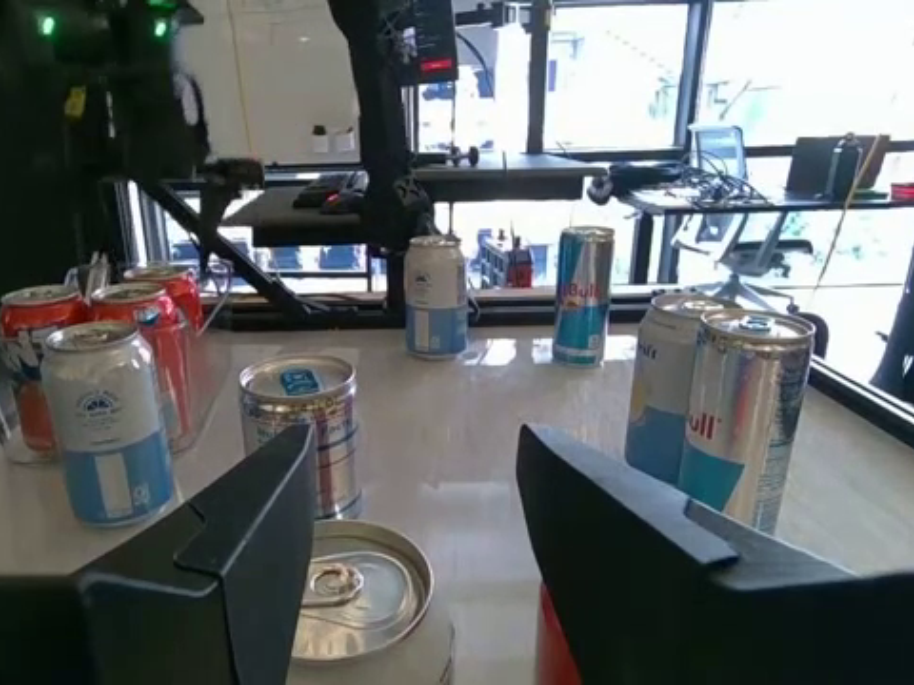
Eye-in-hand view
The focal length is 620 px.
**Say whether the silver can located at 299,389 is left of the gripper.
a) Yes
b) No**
a)

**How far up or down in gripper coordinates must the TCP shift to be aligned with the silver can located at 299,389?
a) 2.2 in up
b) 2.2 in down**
b)

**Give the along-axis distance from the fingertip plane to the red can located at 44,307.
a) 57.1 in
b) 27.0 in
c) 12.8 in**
c)

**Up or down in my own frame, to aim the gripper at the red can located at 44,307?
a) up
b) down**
b)

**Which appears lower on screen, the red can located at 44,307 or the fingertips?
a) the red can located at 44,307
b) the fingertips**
b)

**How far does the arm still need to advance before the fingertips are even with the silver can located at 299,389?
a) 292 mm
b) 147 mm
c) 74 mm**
b)

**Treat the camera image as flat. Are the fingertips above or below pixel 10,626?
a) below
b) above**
b)

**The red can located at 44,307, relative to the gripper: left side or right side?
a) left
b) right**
a)

